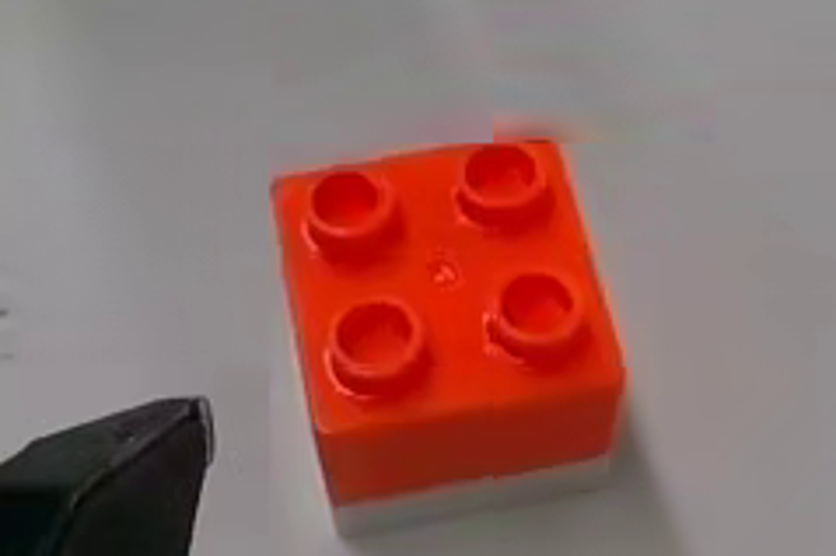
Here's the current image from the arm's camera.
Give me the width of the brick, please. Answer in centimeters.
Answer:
3.0 cm
